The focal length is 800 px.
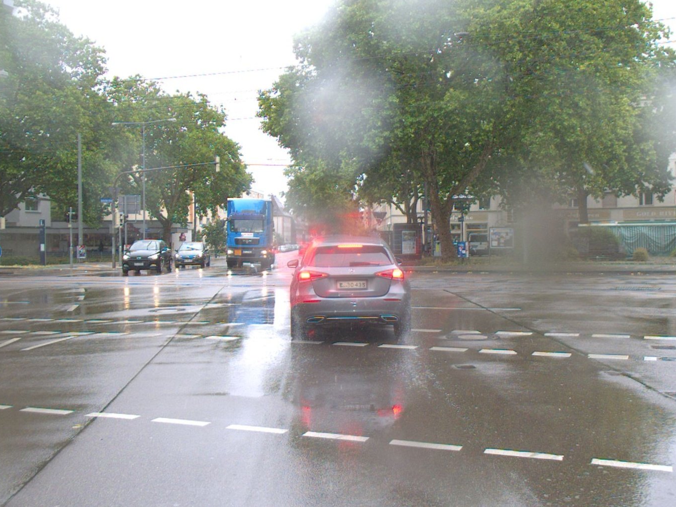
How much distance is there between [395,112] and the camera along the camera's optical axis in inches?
1662

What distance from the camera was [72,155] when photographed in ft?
200

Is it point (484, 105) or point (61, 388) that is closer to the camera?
point (61, 388)

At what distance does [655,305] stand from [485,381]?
820 centimetres

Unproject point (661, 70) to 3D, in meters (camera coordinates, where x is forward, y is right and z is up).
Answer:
(73.03, 29.28, 15.80)

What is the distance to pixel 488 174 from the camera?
196 ft

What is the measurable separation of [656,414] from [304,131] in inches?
1759

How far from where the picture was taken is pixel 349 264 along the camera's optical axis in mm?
11192

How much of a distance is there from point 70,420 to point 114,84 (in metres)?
62.9

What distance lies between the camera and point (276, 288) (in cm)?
1099

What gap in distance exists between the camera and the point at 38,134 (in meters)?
61.0

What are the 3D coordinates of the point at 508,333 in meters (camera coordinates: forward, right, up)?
(12.14, 2.55, -1.15)

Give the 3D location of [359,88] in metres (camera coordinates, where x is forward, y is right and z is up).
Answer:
(42.19, 1.10, 8.26)

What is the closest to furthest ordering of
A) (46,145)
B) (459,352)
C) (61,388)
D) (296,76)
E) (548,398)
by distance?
(548,398), (61,388), (459,352), (296,76), (46,145)

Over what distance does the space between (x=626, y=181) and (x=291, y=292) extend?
2731 inches

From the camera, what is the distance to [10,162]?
61090mm

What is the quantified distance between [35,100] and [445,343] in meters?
54.9

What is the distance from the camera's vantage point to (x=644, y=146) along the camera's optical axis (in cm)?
6823

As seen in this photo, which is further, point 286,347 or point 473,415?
point 286,347

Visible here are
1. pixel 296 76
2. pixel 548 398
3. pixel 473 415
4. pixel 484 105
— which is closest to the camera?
pixel 473 415

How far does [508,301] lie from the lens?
55.8ft

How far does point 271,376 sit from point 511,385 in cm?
375

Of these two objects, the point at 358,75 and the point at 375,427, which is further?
the point at 358,75
